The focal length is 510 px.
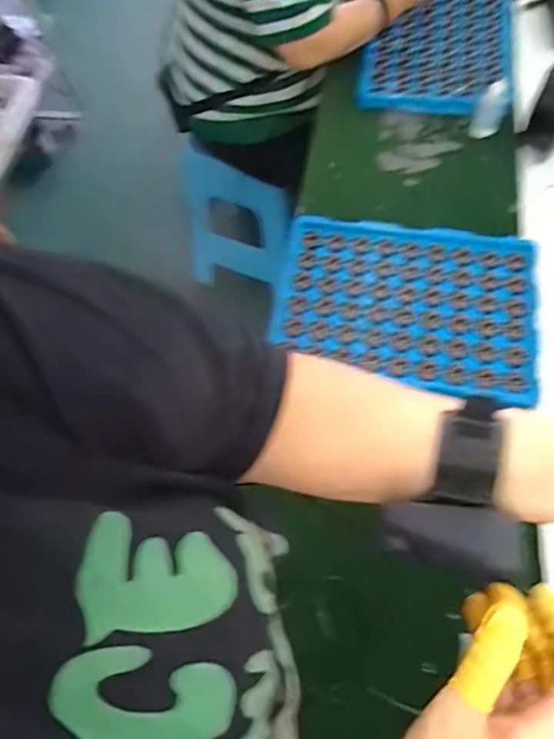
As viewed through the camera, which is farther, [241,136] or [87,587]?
[241,136]

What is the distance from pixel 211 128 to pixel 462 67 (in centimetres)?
51.6

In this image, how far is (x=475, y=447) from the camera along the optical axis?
0.269 m

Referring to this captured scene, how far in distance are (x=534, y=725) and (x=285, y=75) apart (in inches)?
41.15

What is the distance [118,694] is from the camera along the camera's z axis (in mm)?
197

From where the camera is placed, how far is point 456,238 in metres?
0.782

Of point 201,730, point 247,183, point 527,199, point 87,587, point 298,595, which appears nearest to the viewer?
point 87,587

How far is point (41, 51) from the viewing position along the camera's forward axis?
6.005 ft

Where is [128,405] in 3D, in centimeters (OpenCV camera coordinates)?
(-6.5, 1.6, 22.2)

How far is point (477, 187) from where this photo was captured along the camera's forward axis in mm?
839

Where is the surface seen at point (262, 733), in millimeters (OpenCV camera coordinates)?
(-7, 191, 266)

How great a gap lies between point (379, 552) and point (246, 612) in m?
0.373

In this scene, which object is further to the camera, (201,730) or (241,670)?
(241,670)

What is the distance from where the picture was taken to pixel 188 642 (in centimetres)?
21.8

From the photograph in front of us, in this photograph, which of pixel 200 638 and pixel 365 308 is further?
pixel 365 308

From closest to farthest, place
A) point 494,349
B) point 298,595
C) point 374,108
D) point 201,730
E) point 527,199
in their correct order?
point 201,730 → point 298,595 → point 494,349 → point 527,199 → point 374,108

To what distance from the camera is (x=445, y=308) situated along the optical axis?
73.0 cm

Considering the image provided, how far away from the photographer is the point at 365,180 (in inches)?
33.64

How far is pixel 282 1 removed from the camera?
840 mm

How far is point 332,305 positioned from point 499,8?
0.774 metres

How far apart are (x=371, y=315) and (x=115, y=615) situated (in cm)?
60.2

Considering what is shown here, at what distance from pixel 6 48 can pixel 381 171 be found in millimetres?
1631

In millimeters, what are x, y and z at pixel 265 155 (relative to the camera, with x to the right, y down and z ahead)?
(-25, -479, 1139)
